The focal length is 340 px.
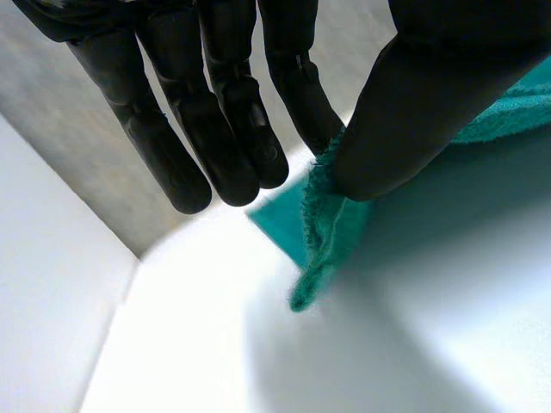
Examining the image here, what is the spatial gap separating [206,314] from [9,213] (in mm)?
274

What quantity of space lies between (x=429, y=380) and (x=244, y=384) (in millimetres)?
124

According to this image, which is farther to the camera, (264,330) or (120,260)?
(120,260)

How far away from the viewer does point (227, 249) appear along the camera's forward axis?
1.422ft

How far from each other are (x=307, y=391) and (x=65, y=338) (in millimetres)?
290

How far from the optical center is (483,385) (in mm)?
161

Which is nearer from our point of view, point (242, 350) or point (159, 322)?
point (242, 350)

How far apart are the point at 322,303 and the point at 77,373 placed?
0.891ft

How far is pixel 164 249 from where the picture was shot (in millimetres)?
577

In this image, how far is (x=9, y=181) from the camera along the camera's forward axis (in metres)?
0.432

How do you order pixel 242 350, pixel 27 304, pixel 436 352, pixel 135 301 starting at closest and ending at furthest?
pixel 436 352
pixel 242 350
pixel 27 304
pixel 135 301

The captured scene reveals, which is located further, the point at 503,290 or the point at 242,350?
the point at 242,350

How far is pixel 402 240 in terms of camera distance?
0.263 metres

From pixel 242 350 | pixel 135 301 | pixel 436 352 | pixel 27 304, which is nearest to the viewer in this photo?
pixel 436 352

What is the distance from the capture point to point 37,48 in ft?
1.579

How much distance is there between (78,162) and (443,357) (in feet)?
1.873

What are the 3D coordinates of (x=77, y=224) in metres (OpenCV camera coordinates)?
(-0.299, 0.023, 0.503)

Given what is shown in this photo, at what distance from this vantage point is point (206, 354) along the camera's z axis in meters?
0.287

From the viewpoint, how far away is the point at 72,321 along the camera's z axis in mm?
383

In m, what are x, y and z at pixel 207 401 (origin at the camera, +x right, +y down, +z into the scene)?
(-0.050, 0.139, 0.243)

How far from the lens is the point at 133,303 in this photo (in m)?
0.458

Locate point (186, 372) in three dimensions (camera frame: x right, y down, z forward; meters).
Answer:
(-0.075, 0.137, 0.282)

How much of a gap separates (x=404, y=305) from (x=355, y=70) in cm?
48.2
